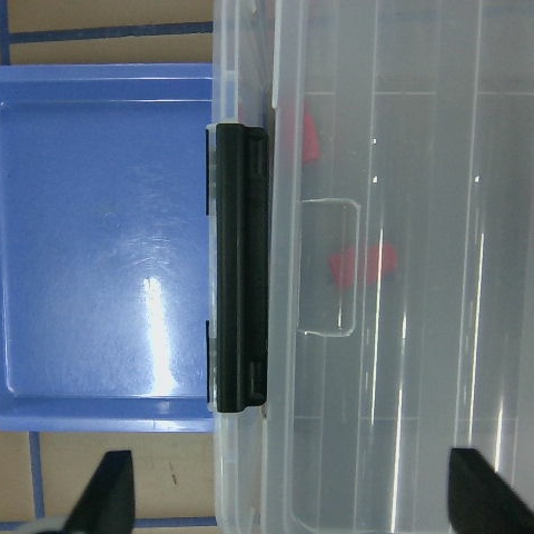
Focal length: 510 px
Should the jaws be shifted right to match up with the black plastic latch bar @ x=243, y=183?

No.

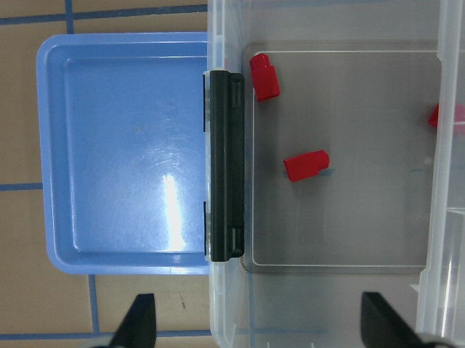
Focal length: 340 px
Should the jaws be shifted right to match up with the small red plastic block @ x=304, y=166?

Yes.

